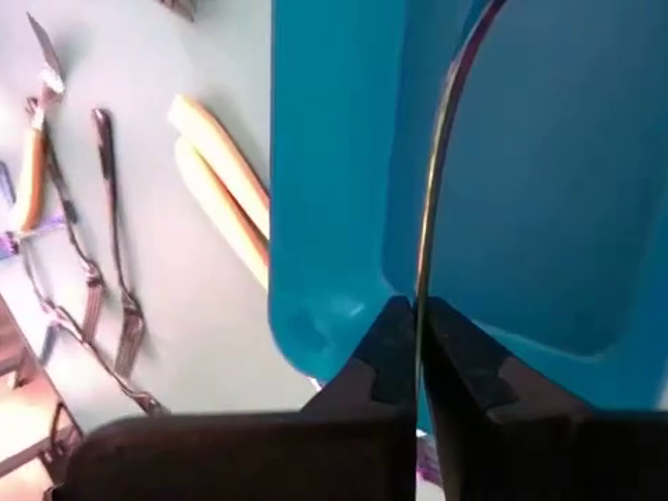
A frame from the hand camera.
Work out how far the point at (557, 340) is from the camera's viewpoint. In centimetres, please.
That's 17.4 centimetres.

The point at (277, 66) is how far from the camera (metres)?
Approximately 0.137 metres.

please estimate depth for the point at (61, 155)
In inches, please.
It's about 14.8 inches away.

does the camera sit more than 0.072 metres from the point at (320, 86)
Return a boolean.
True

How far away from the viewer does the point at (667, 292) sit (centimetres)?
About 14.7 centimetres.

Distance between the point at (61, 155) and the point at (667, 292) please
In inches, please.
About 16.3 inches apart.

